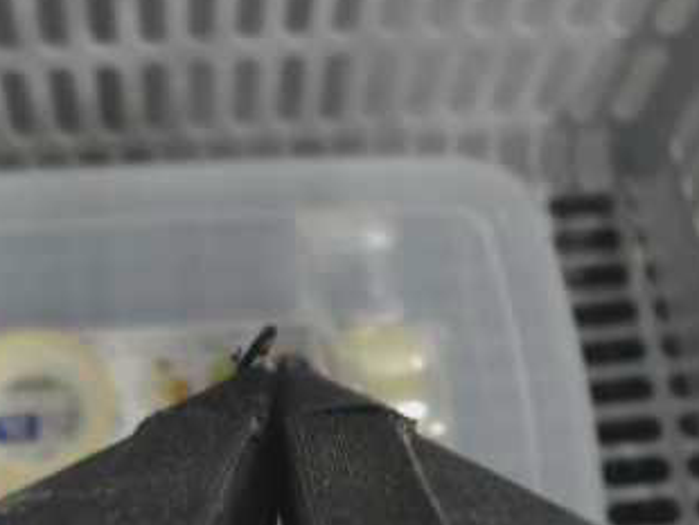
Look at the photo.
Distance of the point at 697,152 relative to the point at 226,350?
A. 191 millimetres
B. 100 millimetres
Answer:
A
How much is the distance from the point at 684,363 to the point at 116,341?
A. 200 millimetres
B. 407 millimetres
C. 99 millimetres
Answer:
A
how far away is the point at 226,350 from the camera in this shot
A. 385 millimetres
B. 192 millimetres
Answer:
A
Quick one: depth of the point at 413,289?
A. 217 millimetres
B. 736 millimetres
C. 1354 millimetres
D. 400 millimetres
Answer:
D
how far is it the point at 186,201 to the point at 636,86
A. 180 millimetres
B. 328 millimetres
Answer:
A
